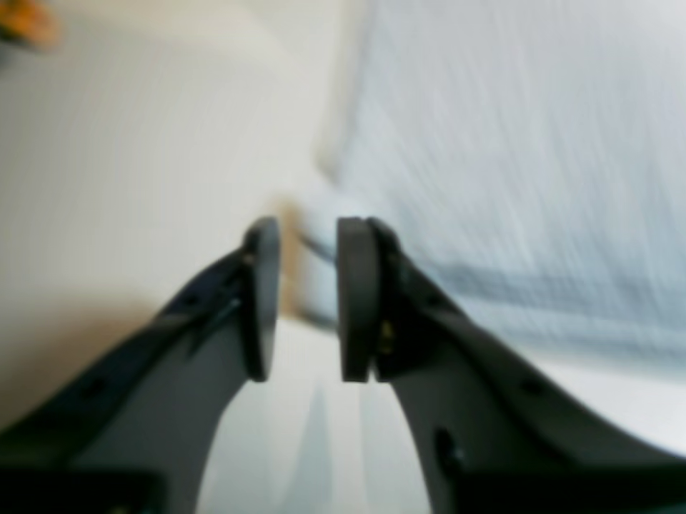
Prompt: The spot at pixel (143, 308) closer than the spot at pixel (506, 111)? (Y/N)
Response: Y

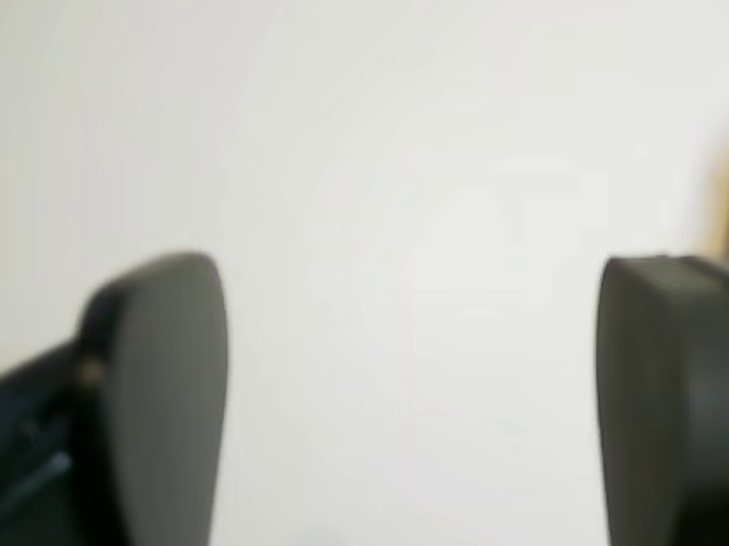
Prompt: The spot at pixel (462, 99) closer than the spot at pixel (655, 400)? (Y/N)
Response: N

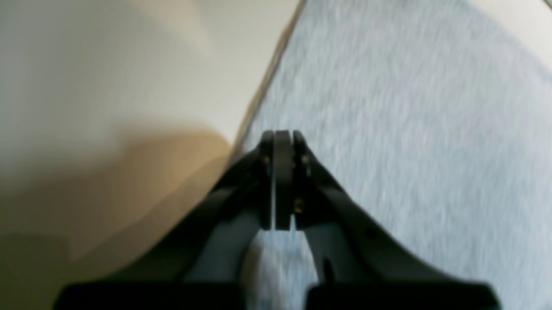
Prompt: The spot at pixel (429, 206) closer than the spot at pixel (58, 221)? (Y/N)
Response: N

